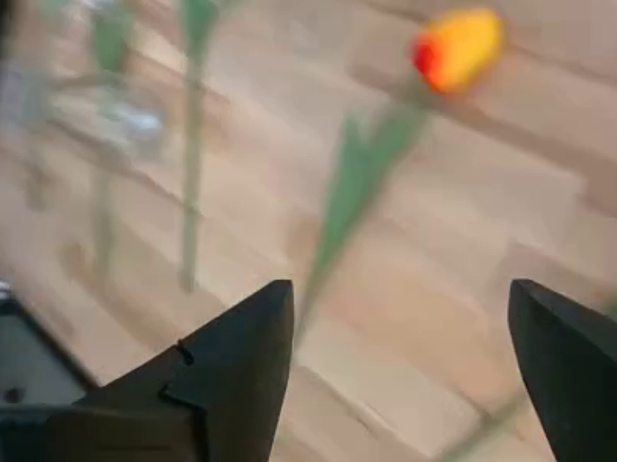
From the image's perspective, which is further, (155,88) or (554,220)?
(155,88)

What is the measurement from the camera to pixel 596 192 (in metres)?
0.225

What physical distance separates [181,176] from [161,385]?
1.123 ft

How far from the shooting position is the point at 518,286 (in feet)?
0.323

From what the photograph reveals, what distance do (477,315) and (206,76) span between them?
25.7 centimetres

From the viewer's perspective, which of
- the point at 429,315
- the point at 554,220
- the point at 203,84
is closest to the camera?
the point at 554,220

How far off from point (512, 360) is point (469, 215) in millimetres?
78

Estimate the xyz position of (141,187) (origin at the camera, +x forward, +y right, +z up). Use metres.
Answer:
(0.421, -0.133, 0.035)

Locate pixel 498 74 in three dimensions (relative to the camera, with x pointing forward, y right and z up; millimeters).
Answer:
(252, 100, 82)

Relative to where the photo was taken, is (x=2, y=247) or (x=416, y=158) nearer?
(x=416, y=158)

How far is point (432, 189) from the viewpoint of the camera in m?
0.275

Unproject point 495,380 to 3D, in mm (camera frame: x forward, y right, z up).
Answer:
(254, 98, -78)

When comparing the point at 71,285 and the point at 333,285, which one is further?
the point at 71,285

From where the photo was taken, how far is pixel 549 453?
0.782 feet

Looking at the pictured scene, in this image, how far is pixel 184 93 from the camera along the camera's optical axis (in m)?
0.390

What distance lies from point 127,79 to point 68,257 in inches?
6.78

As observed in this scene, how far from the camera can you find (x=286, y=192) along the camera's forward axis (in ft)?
1.106

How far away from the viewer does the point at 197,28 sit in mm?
381

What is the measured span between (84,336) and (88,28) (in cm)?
27.2

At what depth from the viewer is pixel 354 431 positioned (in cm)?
30.9

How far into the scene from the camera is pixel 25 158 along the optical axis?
522mm

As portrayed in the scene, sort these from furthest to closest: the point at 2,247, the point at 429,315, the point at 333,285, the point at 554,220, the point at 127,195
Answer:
the point at 2,247 > the point at 127,195 > the point at 333,285 > the point at 429,315 > the point at 554,220

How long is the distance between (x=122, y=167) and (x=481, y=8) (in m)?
0.310
